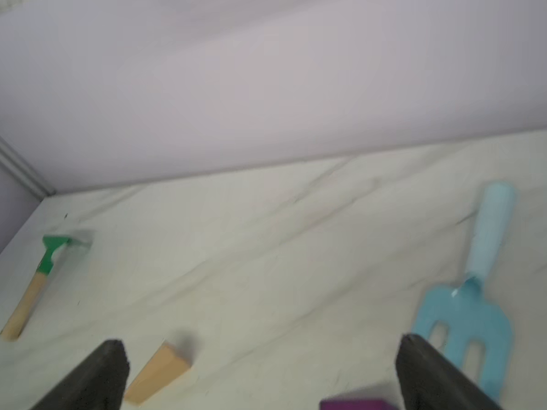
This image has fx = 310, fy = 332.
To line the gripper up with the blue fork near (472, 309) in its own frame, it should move 18 cm right and 12 cm down.
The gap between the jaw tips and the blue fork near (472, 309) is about 25 cm.
